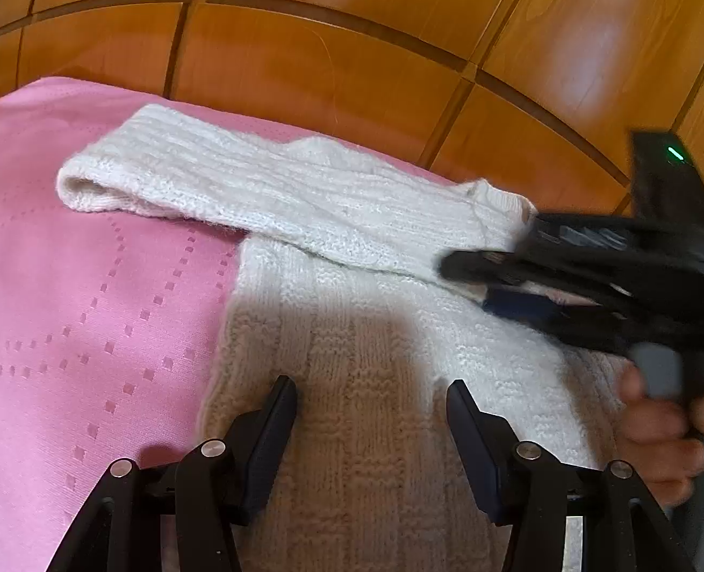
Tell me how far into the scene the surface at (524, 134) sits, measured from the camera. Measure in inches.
16.0 in
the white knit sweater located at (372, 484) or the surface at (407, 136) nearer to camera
the white knit sweater located at (372, 484)
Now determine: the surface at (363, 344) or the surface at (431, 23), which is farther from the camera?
the surface at (431, 23)
